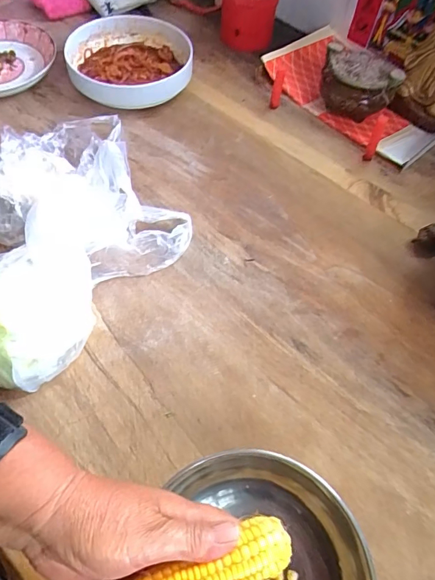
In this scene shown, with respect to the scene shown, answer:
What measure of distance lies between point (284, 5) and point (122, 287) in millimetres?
730

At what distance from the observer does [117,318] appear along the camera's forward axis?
0.50 metres

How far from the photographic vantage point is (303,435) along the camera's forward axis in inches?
17.45

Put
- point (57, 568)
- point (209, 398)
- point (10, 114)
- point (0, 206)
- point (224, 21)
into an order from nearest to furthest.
point (57, 568), point (209, 398), point (0, 206), point (10, 114), point (224, 21)

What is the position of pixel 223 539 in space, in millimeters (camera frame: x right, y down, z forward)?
(4, 161, 275)

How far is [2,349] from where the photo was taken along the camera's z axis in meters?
0.43

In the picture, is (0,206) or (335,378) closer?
(335,378)

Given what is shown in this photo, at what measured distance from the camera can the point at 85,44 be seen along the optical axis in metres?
0.75

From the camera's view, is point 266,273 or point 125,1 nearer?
point 266,273

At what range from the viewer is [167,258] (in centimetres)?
52.9

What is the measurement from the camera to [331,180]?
0.64m

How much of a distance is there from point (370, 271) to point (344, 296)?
0.06m

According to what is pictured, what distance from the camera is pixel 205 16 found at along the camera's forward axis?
86.1cm

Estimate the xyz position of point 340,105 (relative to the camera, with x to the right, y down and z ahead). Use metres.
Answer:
(0.196, -0.294, 0.681)

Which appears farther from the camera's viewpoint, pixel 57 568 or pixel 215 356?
pixel 215 356

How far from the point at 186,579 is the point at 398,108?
734 mm

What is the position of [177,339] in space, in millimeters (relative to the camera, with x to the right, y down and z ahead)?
(-46, 56, 492)

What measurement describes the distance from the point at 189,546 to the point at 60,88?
0.69 meters

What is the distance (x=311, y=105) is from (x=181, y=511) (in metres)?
0.67

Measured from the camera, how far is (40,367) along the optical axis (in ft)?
1.46

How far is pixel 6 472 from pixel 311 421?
11.78 inches

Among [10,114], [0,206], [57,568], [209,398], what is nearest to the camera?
[57,568]

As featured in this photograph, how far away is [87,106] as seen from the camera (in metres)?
0.69
